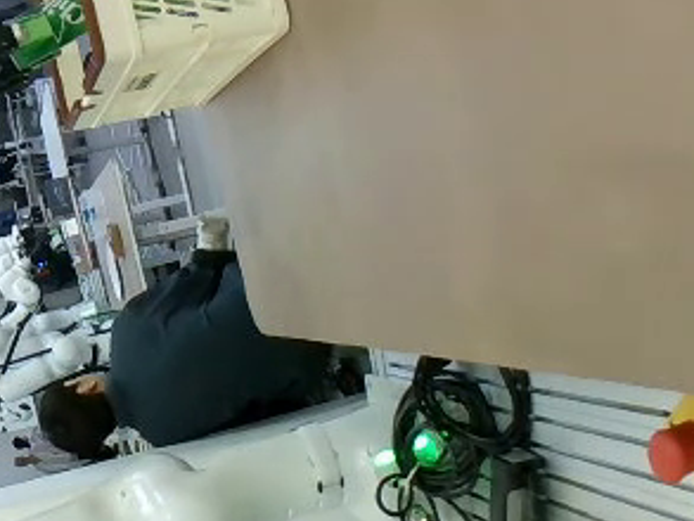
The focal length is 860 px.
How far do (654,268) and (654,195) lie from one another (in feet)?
0.140

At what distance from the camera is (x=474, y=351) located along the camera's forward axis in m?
0.684

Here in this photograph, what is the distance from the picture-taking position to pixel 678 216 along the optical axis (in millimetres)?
451

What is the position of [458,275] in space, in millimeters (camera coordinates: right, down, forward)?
(91, 11, 686)

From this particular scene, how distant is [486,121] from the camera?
1.974ft

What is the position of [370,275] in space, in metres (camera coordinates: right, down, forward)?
(0.024, 0.015, 0.835)

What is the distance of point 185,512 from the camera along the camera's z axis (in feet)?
3.099

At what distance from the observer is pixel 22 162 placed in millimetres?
5349

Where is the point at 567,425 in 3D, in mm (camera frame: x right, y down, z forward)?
(226, 160, 831)

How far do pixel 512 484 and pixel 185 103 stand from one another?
672mm

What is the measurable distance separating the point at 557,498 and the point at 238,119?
0.611 m

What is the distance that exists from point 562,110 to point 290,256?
0.558 meters

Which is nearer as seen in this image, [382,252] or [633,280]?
[633,280]

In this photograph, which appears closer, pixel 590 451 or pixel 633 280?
pixel 633 280

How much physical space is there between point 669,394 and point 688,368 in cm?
23.8

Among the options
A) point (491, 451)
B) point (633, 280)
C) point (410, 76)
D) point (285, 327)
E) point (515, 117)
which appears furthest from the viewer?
point (285, 327)

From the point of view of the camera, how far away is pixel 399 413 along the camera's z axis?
105.0cm

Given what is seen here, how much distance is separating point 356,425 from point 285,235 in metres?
0.260

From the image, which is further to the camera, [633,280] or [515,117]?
[515,117]

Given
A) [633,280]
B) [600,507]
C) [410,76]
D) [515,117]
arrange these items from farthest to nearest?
[600,507] > [410,76] > [515,117] > [633,280]

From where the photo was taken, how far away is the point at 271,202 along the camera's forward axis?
1051 millimetres

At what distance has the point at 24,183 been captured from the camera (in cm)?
531.1

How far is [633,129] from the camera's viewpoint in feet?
1.538
